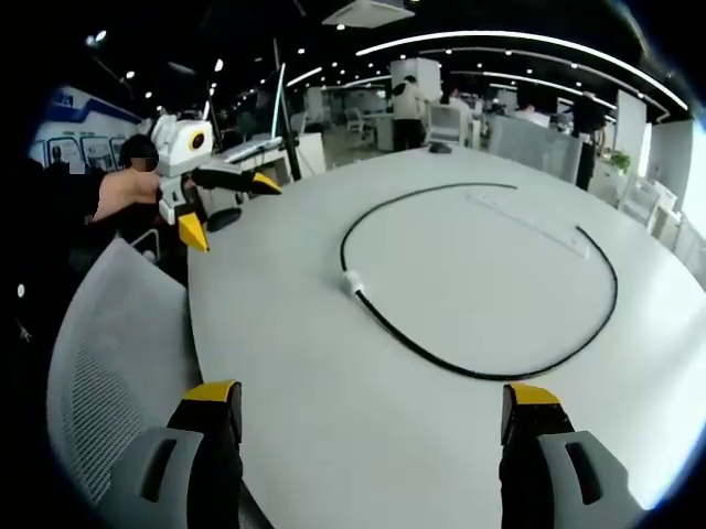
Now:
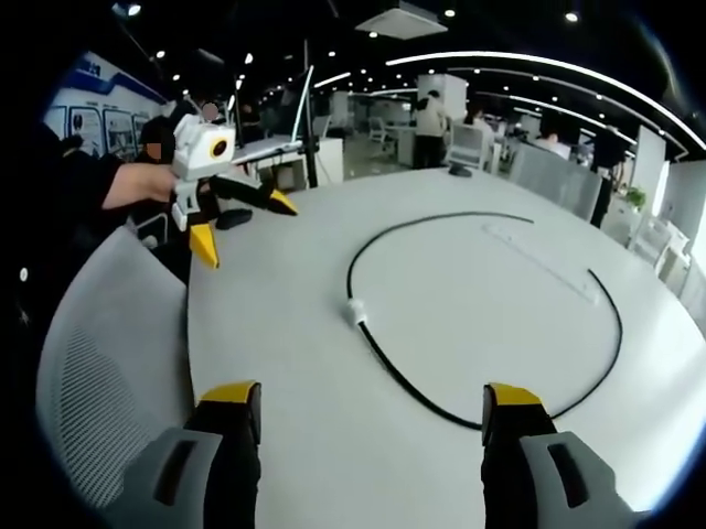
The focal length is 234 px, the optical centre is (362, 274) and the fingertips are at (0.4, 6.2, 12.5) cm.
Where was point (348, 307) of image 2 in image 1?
[344, 279]
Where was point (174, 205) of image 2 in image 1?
[161, 202]
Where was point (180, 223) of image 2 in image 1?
[168, 217]
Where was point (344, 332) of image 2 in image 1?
[343, 302]
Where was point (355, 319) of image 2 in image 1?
[352, 288]
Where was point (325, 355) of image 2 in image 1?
[327, 325]
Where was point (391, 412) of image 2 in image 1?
[396, 372]
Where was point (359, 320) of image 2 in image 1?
[355, 289]
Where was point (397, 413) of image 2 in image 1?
[403, 373]
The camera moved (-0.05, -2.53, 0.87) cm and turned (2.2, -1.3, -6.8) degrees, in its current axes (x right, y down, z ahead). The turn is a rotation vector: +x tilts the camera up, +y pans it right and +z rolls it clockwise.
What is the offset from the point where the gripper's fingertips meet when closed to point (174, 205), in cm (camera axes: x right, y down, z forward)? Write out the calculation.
Match in image 1: (161, 202)
Lens distortion: too large to triangulate
Depth by eye ≈ 17.2 cm
Right of the camera ≈ -18.9 cm
Down from the camera ≈ -6.9 cm
From the fingertips = (right, down, depth) - fingertips = (-18.9, -6.9, 17.2) - (0.4, 6.2, 12.5) = (-19.3, -13.1, 4.7) cm
Between the fingers? no
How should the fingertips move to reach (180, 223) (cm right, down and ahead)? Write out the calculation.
Match in image 1: (168, 217)
Lens distortion: too large to triangulate
Depth by eye ≈ 17.1 cm
Right of the camera ≈ -17.5 cm
Down from the camera ≈ -4.9 cm
From the fingertips = (right, down, depth) - fingertips = (-17.5, -4.9, 17.1) - (0.4, 6.2, 12.5) = (-17.9, -11.1, 4.6) cm
Between the fingers? no
